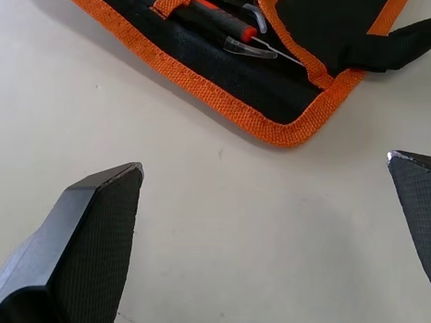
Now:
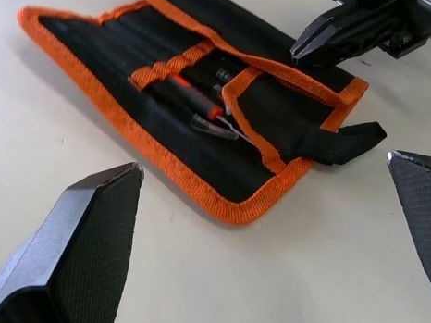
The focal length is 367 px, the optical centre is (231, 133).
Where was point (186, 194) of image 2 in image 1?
[230, 122]
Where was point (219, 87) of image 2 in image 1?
[249, 5]
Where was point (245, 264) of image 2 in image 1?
[302, 185]
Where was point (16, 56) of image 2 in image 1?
[33, 5]
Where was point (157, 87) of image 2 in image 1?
[183, 13]
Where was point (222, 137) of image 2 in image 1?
[260, 58]
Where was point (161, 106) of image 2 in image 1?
[190, 33]
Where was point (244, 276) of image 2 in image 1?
[302, 198]
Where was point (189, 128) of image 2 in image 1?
[223, 52]
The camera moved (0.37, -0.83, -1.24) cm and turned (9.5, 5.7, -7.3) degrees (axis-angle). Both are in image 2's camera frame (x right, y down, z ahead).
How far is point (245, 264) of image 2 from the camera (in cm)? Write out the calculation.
Same point in image 1: (302, 185)
Lens distortion: small
With the camera's turn undone = (302, 185) rotated by (-9.5, -5.7, 7.3) degrees = (256, 255)
Parallax in x = 256 − 245 = 11 px
Pixels from centre = 256 − 231 = 25 px
Depth = (focal length × move right − pixels from centre × move ahead) / parallax = (367 × 0.37 − 25 × (-1.24)) / 11 = (135.79 − (-31)) / 11 = 166.79 / 11 = 15.2 cm
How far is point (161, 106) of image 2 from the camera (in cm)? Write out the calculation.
Same point in image 1: (190, 33)
Lens distortion: small
With the camera's turn undone = (190, 33) rotated by (-9.5, -5.7, 7.3) degrees = (164, 88)
Parallax in y = 88 − 106 = -18 px
Pixels from centre = 88 − 133 = -45 px
Depth = (focal length × move down − pixels from centre × move ahead) / parallax = (367 × (-0.83) − (-45) × (-1.24)) / (-18) = (-304.61 − 55.8) / (-18) = -360.41 / (-18) = 20.0 cm
